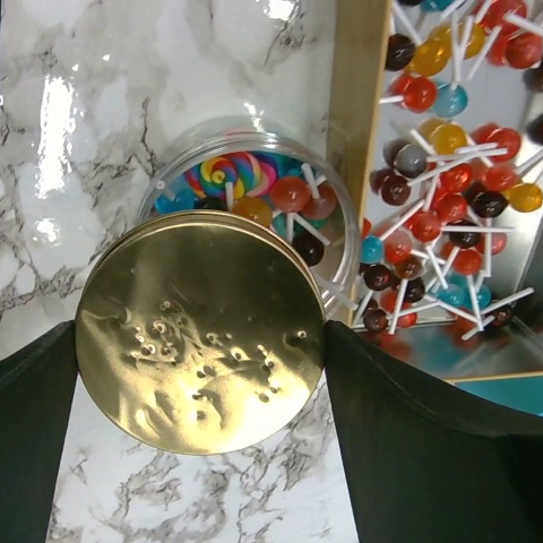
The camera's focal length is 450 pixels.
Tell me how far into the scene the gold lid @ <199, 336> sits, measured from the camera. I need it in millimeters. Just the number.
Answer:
138
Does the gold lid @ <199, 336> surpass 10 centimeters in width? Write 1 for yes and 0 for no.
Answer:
0
